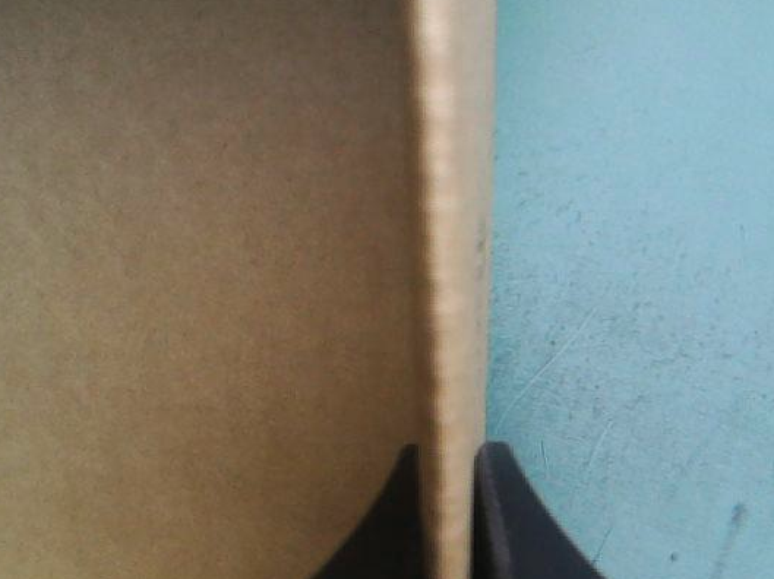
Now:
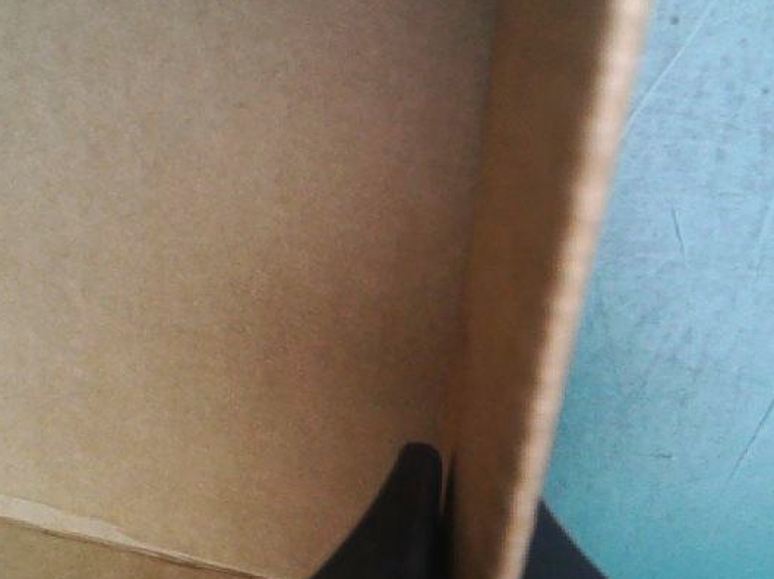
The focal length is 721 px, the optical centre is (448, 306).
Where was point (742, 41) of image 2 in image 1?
[587, 359]
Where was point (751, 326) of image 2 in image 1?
[580, 518]
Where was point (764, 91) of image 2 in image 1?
[597, 386]
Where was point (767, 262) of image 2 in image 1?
[592, 481]
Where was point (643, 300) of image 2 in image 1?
hidden
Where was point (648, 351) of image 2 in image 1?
hidden
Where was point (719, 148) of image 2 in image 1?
[570, 412]
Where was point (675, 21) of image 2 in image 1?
[553, 343]
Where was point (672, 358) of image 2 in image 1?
hidden
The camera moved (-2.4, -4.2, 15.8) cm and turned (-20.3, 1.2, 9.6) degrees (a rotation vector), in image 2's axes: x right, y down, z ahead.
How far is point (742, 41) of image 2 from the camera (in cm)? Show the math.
Match in image 1: (587, 359)
Lens distortion: small
Corrected for the turn = (587, 359) rotated by (20.3, -1.2, -9.6) degrees = (562, 75)
Parallax in x = 562 - 742 = -180 px
Pixels from centre = 562 - 448 = 114 px
Depth = (focal length * move right - pixels from centre * move ahead) / parallax = (721 * (-2.4) - 114 * 15.8) / (-180) = (-1730.4 - 1801.2) / (-180) = -3531.6 / (-180) = 19.6 cm
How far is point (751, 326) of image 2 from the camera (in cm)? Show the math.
Match in image 1: (580, 518)
Lens distortion: small
Corrected for the turn = (580, 518) rotated by (20.3, -1.2, -9.6) degrees = (571, 235)
Parallax in x = 571 - 751 = -180 px
Pixels from centre = 571 - 448 = 123 px
Depth = (focal length * move right - pixels from centre * move ahead) / parallax = (721 * (-2.4) - 123 * 15.8) / (-180) = (-1730.4 - 1943.4) / (-180) = -3673.8 / (-180) = 20.4 cm
